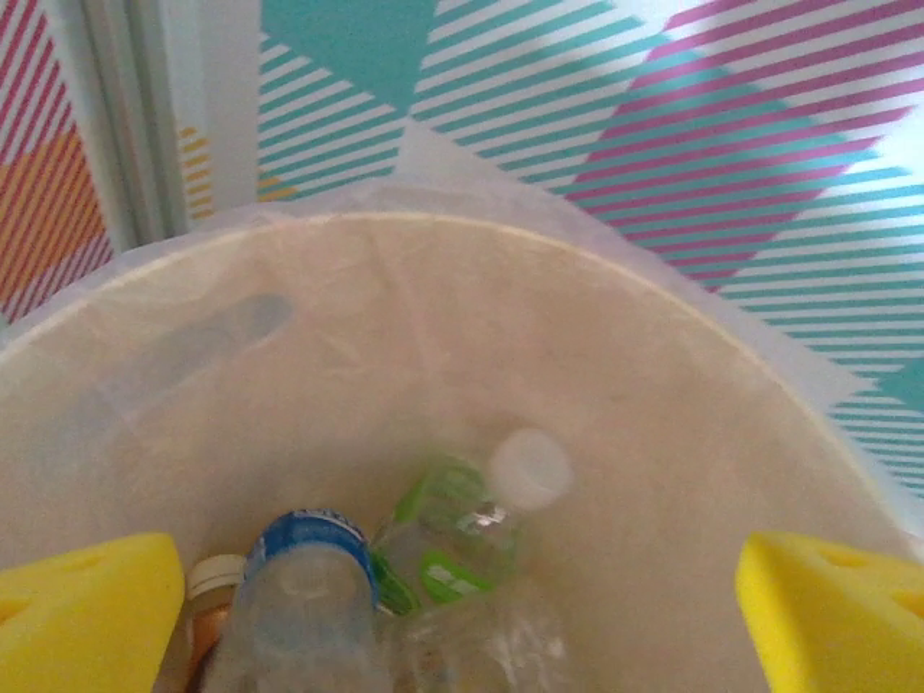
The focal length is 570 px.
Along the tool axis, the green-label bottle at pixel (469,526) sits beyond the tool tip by 0.143 m.
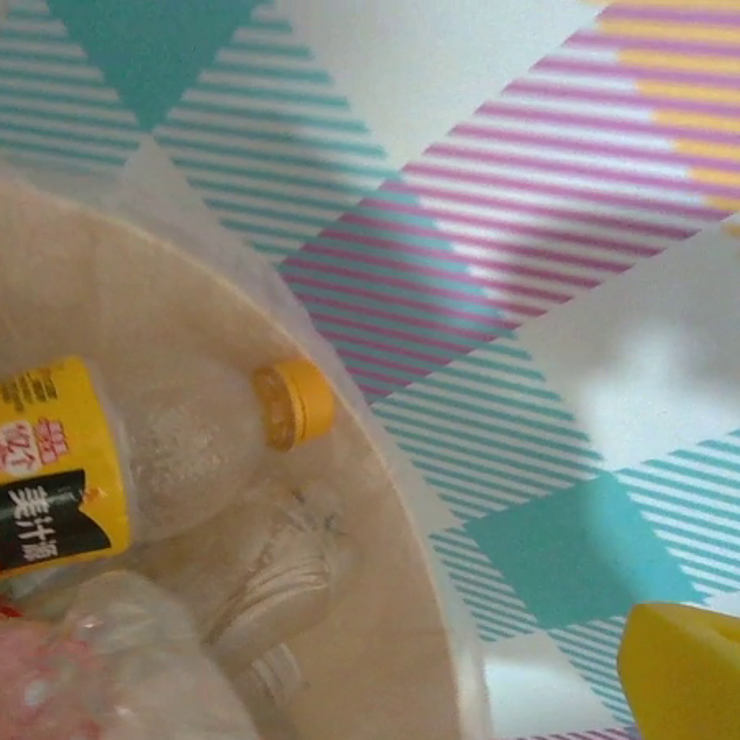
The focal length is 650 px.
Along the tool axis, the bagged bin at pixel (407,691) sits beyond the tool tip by 0.091 m.
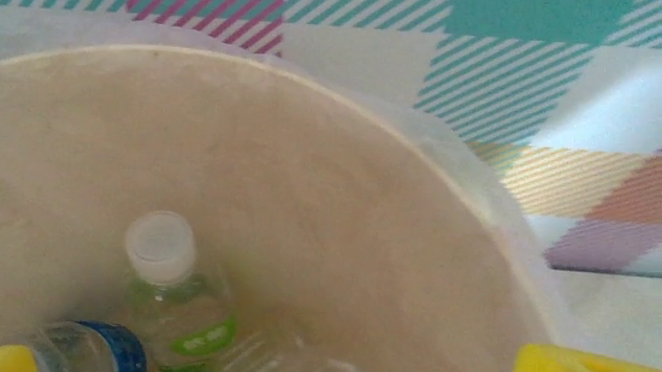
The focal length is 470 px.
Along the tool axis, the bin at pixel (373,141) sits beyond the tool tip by 0.080 m.
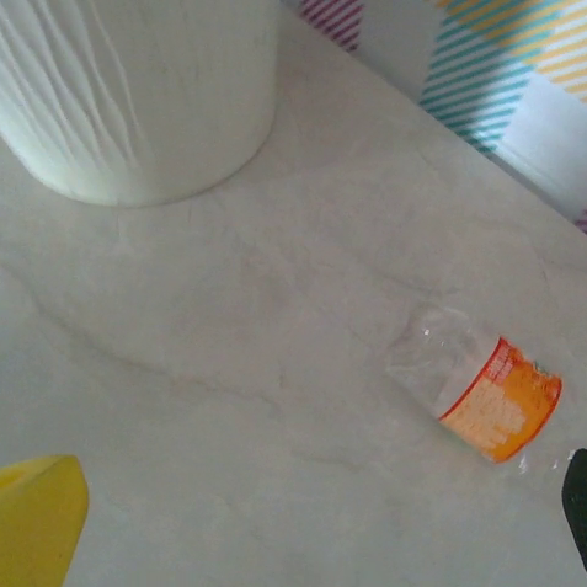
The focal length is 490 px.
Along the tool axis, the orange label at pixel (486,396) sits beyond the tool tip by 0.132 m.
